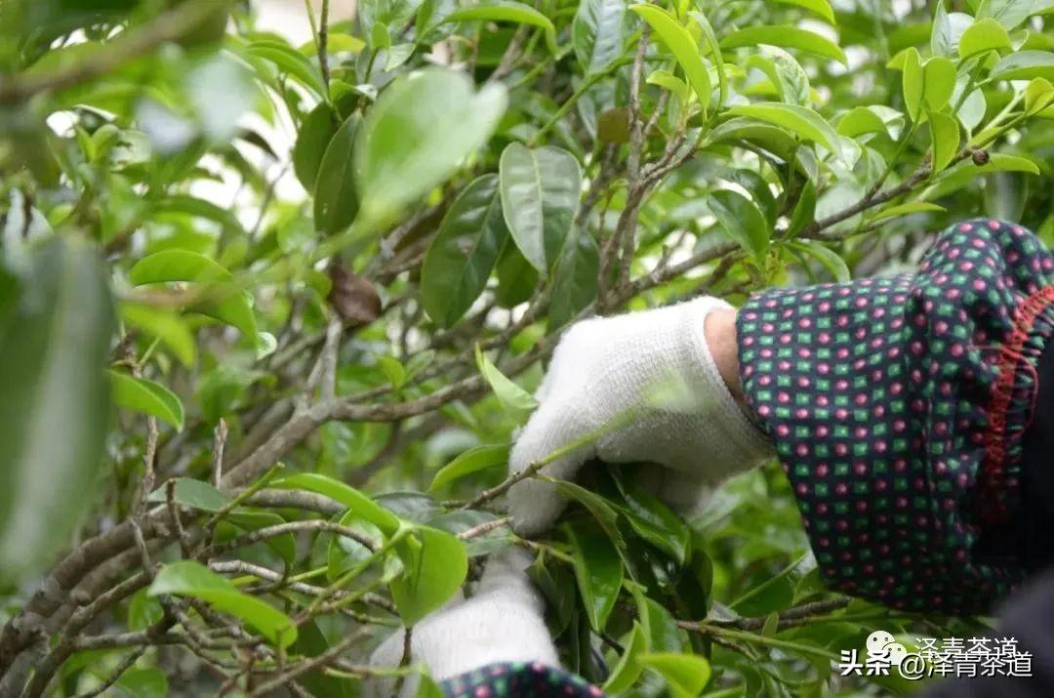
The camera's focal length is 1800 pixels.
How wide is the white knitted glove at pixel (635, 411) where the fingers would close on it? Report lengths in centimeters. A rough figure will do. 11 cm
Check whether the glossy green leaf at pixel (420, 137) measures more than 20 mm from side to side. yes
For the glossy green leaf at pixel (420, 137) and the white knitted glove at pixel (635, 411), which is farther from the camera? the white knitted glove
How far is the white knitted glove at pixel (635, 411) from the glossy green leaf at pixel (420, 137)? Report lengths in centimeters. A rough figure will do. 26 cm
